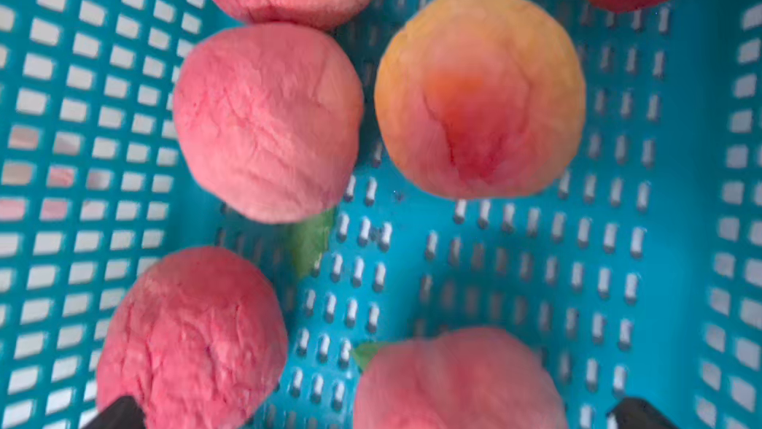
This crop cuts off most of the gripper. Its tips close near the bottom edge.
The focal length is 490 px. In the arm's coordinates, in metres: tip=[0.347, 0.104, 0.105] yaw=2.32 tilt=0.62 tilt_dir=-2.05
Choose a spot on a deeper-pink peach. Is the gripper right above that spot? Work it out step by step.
Deeper-pink peach: pixel (192, 349)
Where the gripper would land: (421, 340)
Offset right in the image ≈ -0.071 m
Offset up in the image ≈ -0.003 m
Image right, in the arm's axes = (cos(yaw), sin(yaw)) = (cos(2.32), sin(2.32)) = (-0.681, 0.732)
Image up, in the arm's axes = (-sin(yaw), cos(yaw)) = (-0.732, -0.681)
Move = offset right × image right + offset up × image up = -0.071 × (-0.681, 0.732) + (-0.003) × (-0.732, -0.681) = (0.051, -0.050) m
New position = tip + move = (0.347, 0.104) + (0.051, -0.050) = (0.398, 0.054) m
Length of the move = √(0.051² + (-0.050)²) = 0.071 m
Lined up (within 0.02 m)? 0.071 ≥ 0.02, so no
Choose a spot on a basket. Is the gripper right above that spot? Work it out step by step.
Basket: pixel (9, 90)
Where the gripper would land: (421, 340)
Offset right in the image ≈ -0.119 m
Offset up in the image ≈ 0.072 m
Image right, in the arm's axes = (cos(yaw), sin(yaw)) = (cos(2.32), sin(2.32)) = (-0.681, 0.732)
Image up, in the arm's axes = (-sin(yaw), cos(yaw)) = (-0.732, -0.681)
Move = offset right × image right + offset up × image up = -0.119 × (-0.681, 0.732) + 0.072 × (-0.732, -0.681) = (0.028, -0.136) m
New position = tip + move = (0.347, 0.104) + (0.028, -0.136) = (0.375, -0.032) m
Length of the move = √(0.028² + (-0.136)²) = 0.139 m
Lined up (within 0.02 m)? 0.139 ≥ 0.02, so no
